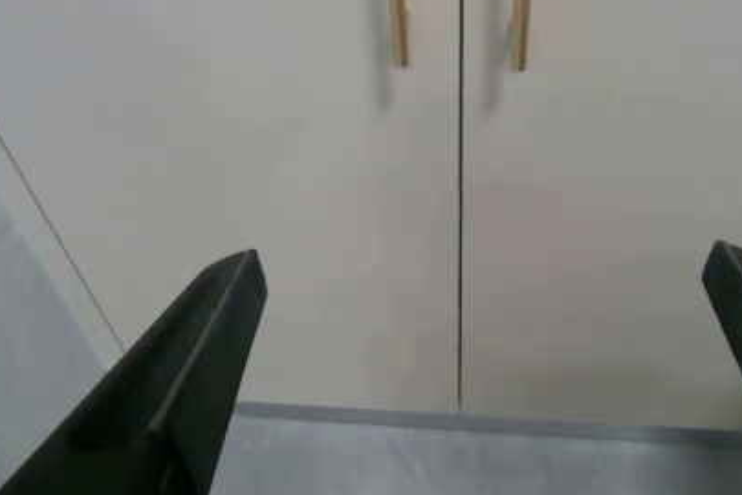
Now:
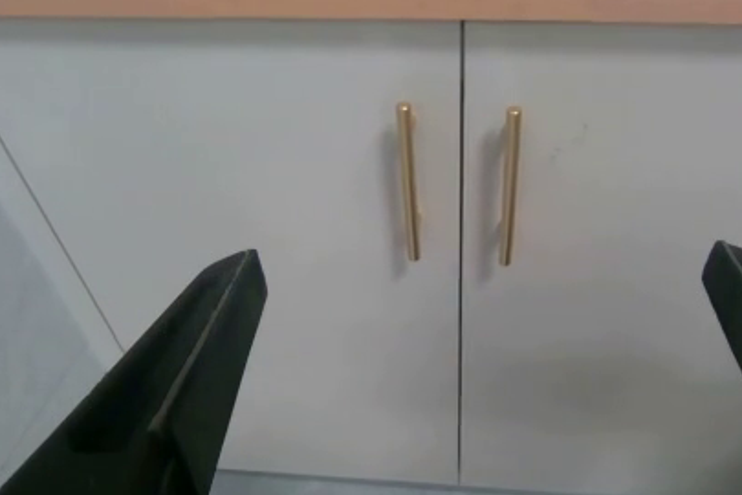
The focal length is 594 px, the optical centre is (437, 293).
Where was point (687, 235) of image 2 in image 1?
out of view
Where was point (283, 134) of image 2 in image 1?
out of view
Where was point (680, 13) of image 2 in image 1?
out of view
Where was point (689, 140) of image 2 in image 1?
out of view
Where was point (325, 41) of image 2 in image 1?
out of view
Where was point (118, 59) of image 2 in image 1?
out of view
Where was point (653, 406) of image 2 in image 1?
[691, 297]
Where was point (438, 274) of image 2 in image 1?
[433, 102]
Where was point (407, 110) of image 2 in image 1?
out of view
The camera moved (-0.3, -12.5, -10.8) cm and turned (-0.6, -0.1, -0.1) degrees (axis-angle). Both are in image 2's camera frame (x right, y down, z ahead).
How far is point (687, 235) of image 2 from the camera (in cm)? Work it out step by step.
Same point in image 1: out of view, so can't triangulate
Depth by eye ~ 48.7 cm
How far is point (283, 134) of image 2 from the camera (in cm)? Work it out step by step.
Same point in image 1: out of view, so can't triangulate
Depth by eye ~ 45.0 cm
